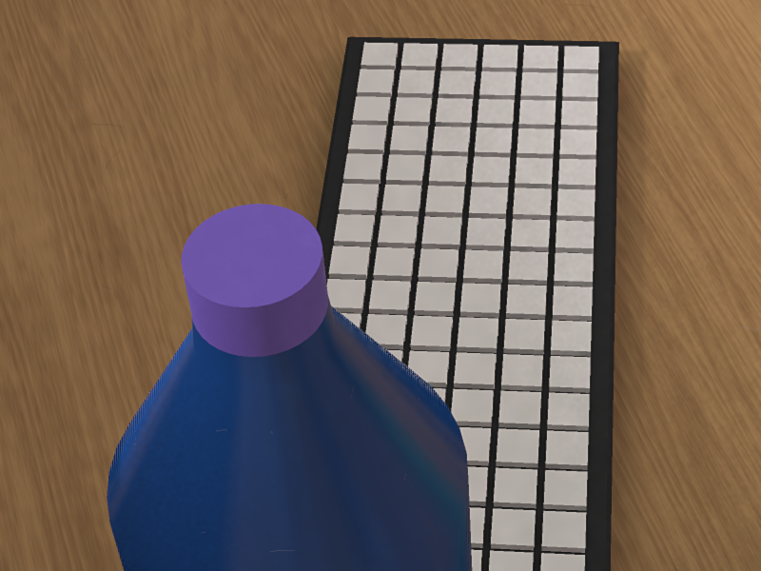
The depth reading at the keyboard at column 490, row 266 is 78.9 cm.
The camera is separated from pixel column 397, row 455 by 42.6 cm.
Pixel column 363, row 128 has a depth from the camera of 85.0 cm.
